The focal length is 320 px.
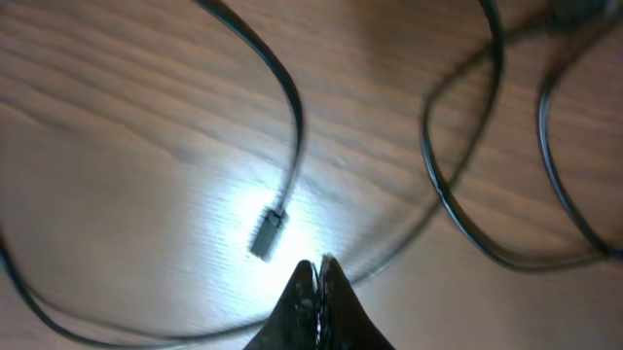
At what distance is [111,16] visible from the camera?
173 mm

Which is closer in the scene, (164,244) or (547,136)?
(547,136)

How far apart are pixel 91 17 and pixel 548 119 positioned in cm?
25.6

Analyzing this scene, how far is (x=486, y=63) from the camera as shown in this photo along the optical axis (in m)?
0.162

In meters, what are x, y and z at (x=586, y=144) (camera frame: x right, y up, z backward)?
(0.151, 0.016, -0.169)

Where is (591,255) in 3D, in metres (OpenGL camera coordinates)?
(0.170, -0.049, -0.189)

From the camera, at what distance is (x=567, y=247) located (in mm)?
189

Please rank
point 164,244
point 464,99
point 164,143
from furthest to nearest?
point 164,244 → point 164,143 → point 464,99

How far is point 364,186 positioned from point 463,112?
6.8 centimetres

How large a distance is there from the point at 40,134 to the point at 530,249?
0.315 meters

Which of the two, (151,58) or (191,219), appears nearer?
(151,58)

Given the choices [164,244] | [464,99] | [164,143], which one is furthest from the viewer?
[164,244]

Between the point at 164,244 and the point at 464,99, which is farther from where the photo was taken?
the point at 164,244

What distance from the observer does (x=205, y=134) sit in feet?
0.620

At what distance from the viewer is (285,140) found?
7.29 inches

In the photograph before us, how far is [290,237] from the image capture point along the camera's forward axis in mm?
205

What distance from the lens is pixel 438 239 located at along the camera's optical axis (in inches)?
7.69

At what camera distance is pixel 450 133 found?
17.5 cm

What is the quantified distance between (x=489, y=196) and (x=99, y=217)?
0.824 feet

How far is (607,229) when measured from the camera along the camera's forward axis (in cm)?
18.3

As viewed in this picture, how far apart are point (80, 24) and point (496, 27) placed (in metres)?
0.224

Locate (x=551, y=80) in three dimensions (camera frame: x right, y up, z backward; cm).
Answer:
(12.5, 4.8, -16.1)

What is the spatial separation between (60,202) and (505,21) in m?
0.290
